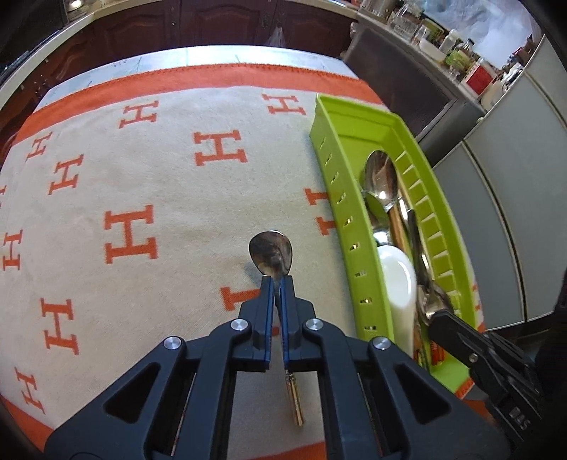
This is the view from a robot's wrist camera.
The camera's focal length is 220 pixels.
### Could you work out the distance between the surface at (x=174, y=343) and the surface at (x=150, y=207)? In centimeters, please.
12.2 cm

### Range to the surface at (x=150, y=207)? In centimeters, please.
15.2 cm

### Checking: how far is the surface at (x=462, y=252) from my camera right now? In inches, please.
5.8 in

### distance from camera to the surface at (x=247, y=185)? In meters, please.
0.180 m

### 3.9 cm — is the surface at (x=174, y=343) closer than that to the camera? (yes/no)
No

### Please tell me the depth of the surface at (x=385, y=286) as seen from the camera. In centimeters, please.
11.7 cm

